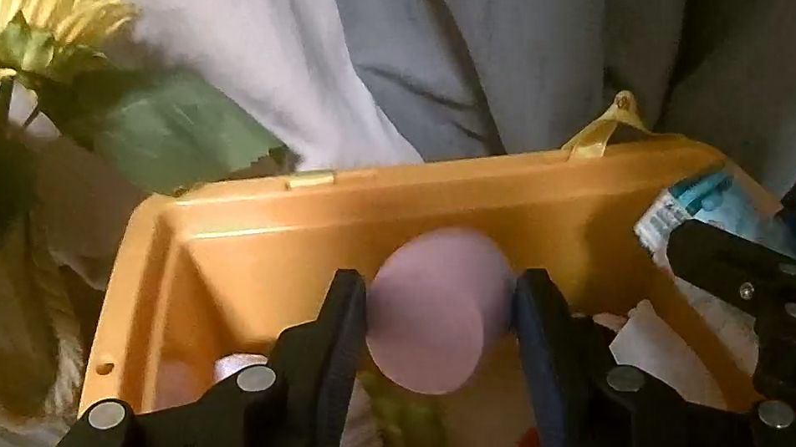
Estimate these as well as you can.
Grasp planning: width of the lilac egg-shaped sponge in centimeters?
3.3
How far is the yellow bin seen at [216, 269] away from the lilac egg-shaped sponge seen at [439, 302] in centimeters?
13.5
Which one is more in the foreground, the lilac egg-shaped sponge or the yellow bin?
lilac egg-shaped sponge
